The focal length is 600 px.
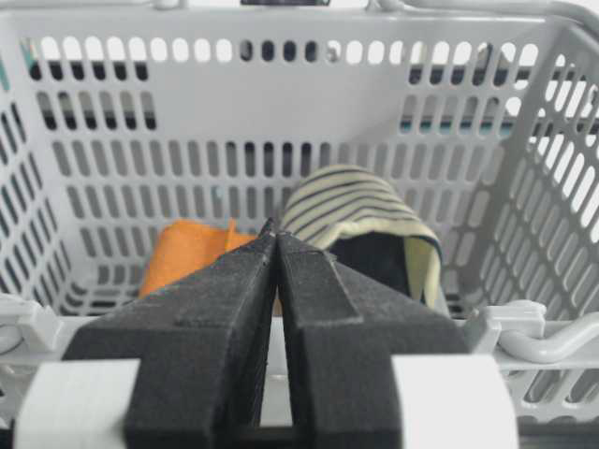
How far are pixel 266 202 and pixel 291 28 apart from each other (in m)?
0.171

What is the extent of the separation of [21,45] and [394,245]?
32.2 centimetres

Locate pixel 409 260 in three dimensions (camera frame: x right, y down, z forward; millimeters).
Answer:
(87, 29, 429)

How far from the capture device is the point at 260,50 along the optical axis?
45.2cm

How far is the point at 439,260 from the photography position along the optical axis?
410 mm

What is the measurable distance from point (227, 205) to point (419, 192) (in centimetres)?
17.5

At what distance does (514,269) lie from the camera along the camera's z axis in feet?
1.622

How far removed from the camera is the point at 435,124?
1.638ft

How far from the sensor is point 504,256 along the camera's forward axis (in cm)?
51.2

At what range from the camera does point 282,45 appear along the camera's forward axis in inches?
17.72

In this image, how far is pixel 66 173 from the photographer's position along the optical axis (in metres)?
0.543

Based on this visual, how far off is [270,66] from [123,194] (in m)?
0.187

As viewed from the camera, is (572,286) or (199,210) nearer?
(572,286)

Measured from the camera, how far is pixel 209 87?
0.475 metres

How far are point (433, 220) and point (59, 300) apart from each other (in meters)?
0.351

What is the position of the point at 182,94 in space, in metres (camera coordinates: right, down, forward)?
(-0.085, -0.102, 0.480)

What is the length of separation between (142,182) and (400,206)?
0.235 metres

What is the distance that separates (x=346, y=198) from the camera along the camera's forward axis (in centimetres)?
45.7

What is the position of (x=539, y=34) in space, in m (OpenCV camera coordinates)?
(0.185, -0.138, 0.437)
